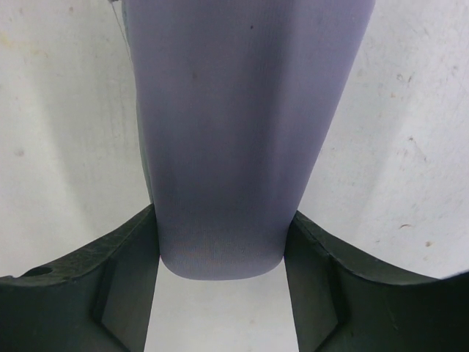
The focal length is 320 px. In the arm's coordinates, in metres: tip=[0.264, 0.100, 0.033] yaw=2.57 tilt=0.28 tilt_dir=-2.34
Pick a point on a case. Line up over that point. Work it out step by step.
Case: at (242, 132)
Where the gripper would land: (221, 214)
Error right in the image ~ 0.005 m
Error up in the image ~ 0.055 m
Image right, in the arm's axes = (cos(yaw), sin(yaw)) = (cos(2.57), sin(2.57)) = (-0.841, 0.541)
Image up, in the arm's axes = (-sin(yaw), cos(yaw)) = (-0.541, -0.841)
Move = error right * image right + error up * image up = 0.005 * (-0.841, 0.541) + 0.055 * (-0.541, -0.841) = (-0.034, -0.044) m
Target = tip + move = (0.264, 0.100) + (-0.034, -0.044) = (0.230, 0.056) m
Length of the move = sqrt((-0.034)**2 + (-0.044)**2) = 0.056 m
Lined up already (within 0.02 m)? 0.056 >= 0.02, so no
